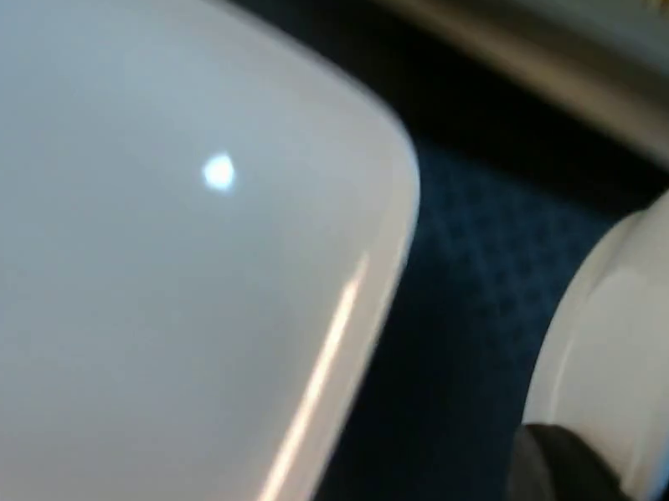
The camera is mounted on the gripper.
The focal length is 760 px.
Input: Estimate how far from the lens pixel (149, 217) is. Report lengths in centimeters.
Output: 26.2 centimetres.
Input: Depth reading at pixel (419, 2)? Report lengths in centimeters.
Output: 27.8 centimetres.
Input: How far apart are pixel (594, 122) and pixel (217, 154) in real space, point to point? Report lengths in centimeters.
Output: 13.9 centimetres.
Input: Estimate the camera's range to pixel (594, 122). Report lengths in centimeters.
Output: 28.8 centimetres.
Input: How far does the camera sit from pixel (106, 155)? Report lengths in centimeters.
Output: 26.0 centimetres.
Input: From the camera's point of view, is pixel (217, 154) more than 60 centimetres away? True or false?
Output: False.
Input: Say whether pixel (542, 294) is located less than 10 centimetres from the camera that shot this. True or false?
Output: False.
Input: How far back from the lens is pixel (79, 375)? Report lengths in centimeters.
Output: 26.1 centimetres.
